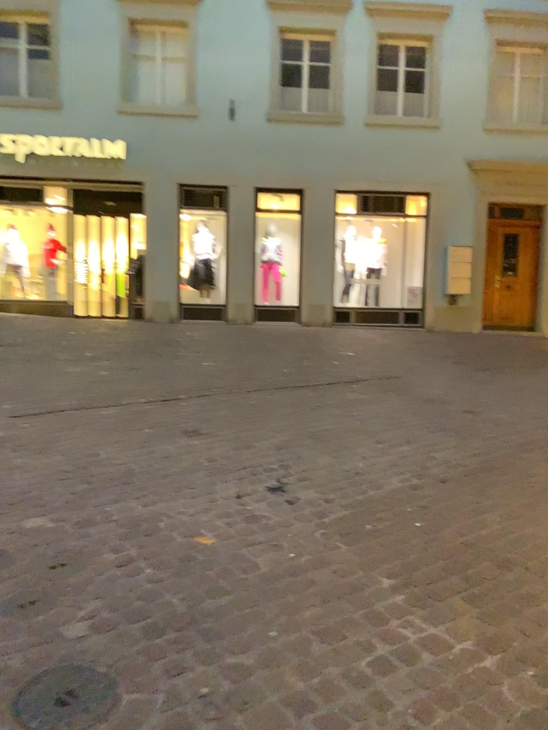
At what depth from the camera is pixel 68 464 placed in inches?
139

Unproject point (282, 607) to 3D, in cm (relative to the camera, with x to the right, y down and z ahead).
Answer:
(4, 92, 221)

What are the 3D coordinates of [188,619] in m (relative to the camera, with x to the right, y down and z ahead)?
(-0.29, 0.91, 2.11)

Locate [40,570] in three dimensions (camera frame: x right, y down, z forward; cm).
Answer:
(-91, 83, 237)

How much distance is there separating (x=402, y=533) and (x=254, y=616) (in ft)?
3.28

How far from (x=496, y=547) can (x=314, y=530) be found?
0.83 metres

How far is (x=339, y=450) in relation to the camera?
4133 millimetres

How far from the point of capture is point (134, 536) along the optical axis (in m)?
2.70

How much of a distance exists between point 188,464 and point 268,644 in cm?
182

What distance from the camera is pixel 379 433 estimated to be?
458 cm

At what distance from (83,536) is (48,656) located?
822mm

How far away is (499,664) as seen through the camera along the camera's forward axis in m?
1.93

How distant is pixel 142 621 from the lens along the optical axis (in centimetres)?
207

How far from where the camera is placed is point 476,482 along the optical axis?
11.7 feet

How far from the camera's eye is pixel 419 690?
5.94 ft

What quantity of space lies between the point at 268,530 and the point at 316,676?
1020mm

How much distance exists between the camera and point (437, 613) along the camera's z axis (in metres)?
2.21
